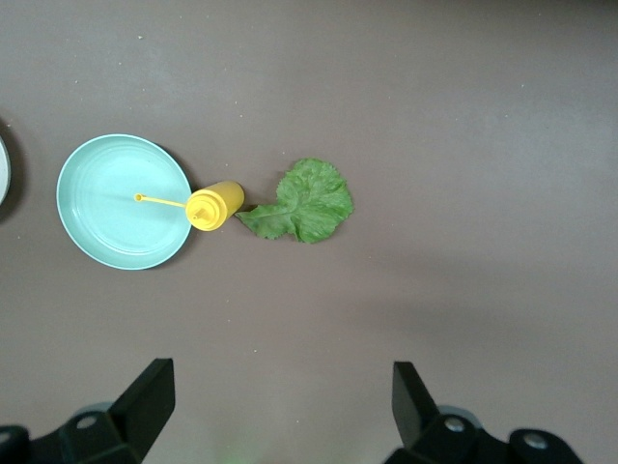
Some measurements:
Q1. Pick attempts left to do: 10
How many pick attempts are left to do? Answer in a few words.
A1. 10 pick attempts

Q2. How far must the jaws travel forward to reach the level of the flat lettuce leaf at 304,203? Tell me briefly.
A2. 395 millimetres ahead.

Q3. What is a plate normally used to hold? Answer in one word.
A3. Food

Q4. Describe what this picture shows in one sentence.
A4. A turquoise plate, a yellow squeeze bottle and a green leaf sit on a plain grey surface, with black gripper fingers at the bottom edge.

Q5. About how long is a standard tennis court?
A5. A standard tennis court is about 24 metres long.

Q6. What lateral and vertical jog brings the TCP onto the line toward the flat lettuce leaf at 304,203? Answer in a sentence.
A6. The offset is 5 millimetres right and 59 millimetres up.

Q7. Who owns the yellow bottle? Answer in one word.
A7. Unknown

